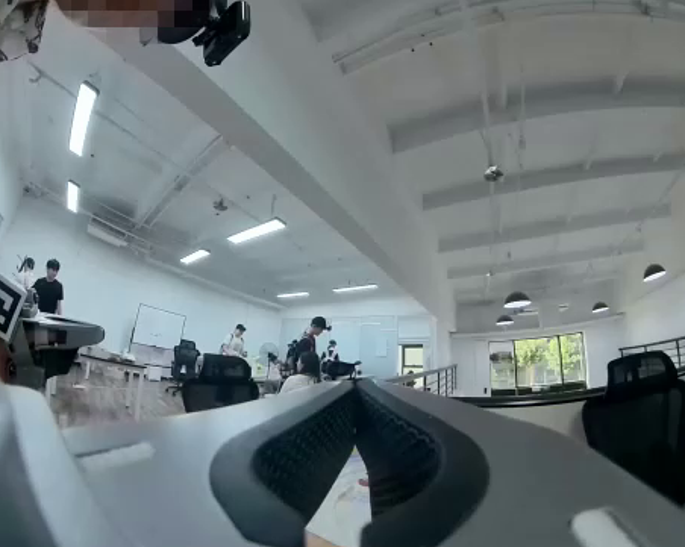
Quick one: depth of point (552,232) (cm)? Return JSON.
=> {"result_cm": 339}
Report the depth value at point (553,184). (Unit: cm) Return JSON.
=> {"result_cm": 248}
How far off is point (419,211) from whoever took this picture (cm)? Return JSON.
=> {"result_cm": 354}
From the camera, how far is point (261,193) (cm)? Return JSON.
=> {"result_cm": 360}
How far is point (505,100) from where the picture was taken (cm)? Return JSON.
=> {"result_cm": 172}
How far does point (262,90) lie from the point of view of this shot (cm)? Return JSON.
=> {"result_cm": 95}
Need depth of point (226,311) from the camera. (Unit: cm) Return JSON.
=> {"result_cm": 588}
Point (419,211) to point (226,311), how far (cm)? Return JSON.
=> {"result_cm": 538}
